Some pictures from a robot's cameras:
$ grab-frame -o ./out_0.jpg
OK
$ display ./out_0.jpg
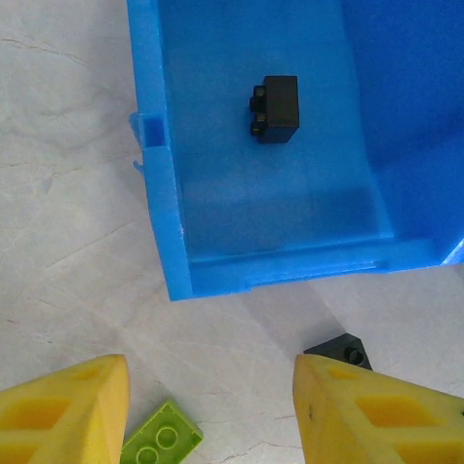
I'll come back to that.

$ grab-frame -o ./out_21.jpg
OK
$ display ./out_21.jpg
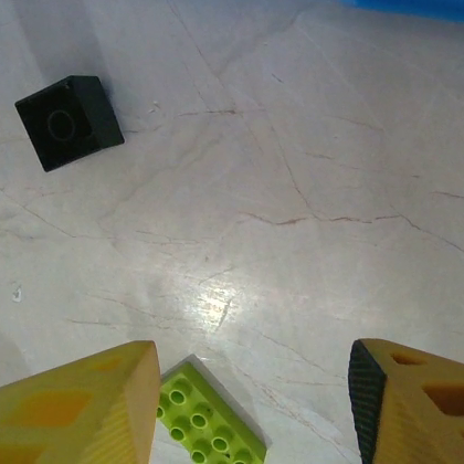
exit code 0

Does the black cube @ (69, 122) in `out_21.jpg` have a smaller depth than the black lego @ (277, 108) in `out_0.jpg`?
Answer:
yes
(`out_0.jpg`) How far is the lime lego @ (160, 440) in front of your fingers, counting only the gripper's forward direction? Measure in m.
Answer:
0.081
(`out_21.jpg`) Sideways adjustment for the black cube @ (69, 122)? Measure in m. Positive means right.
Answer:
-0.076
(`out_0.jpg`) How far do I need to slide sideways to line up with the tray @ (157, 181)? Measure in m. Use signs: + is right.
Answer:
-0.019
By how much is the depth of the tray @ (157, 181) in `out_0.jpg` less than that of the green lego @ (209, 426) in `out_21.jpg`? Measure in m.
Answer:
0.080
